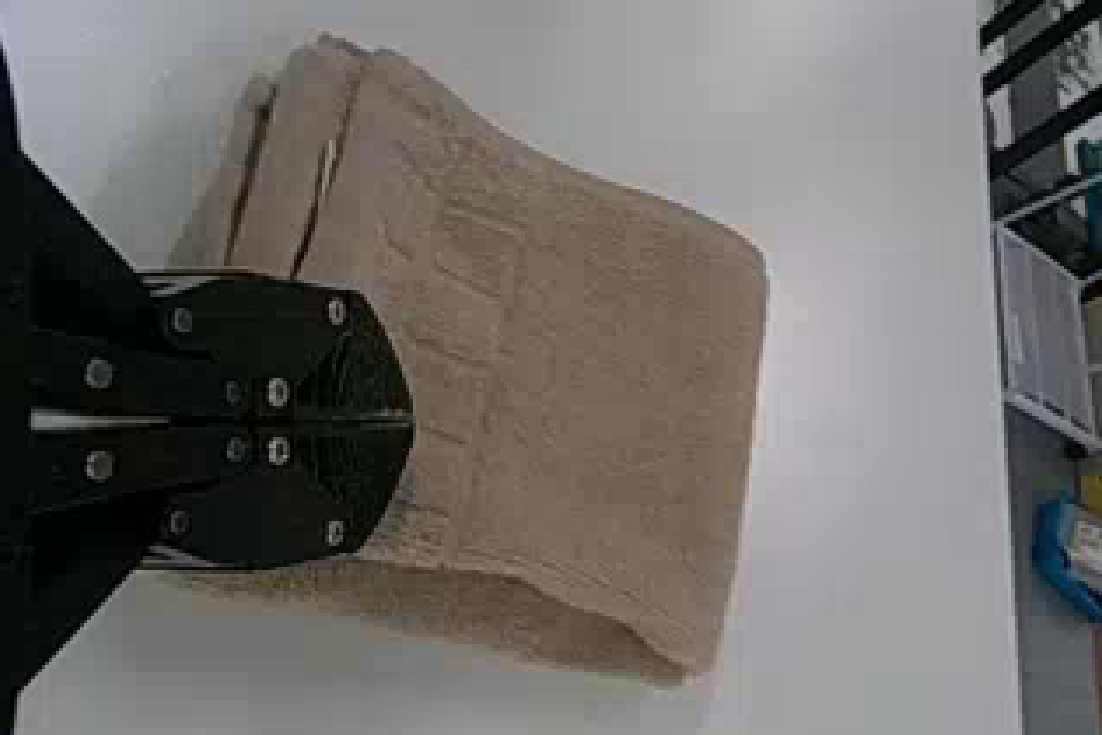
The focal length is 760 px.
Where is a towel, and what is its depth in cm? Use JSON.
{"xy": [568, 299], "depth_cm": 27.4}
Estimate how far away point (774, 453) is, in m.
0.35
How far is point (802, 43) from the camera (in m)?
0.47
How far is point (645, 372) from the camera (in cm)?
28.4
